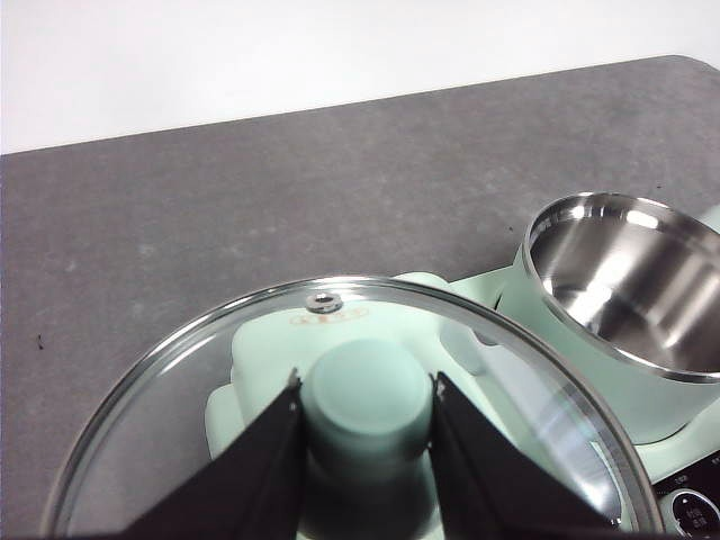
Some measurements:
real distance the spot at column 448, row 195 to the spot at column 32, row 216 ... 43.3 cm
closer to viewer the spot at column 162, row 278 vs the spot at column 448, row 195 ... the spot at column 162, row 278
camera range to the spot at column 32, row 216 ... 50.7 cm
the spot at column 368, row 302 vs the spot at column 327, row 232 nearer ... the spot at column 368, row 302
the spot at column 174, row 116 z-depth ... 61.9 cm
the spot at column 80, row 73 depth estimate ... 54.2 cm
